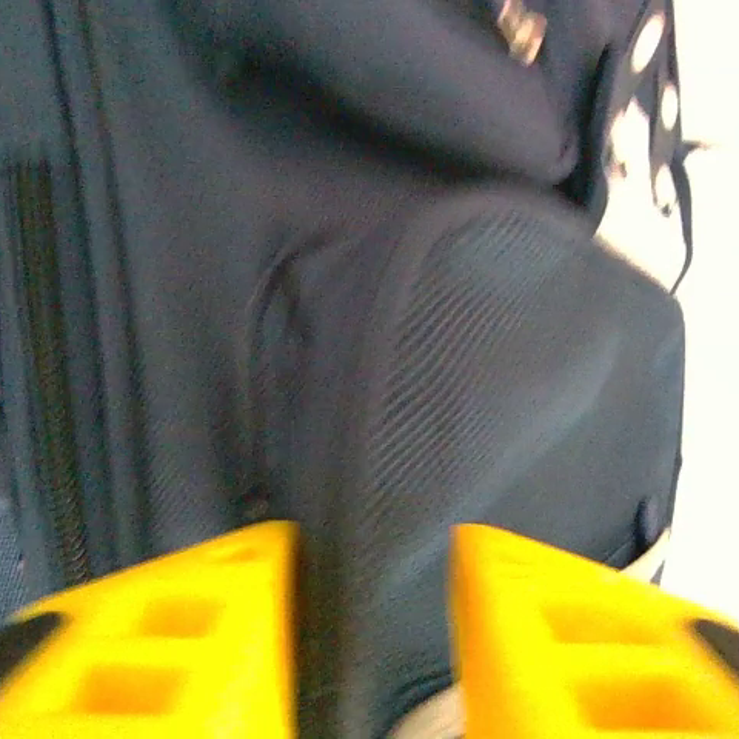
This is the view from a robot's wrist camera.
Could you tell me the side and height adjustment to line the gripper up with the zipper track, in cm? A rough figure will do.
That's 5 cm left and 4 cm up.
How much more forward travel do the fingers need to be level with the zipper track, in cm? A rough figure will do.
The zipper track is 2 cm ahead.
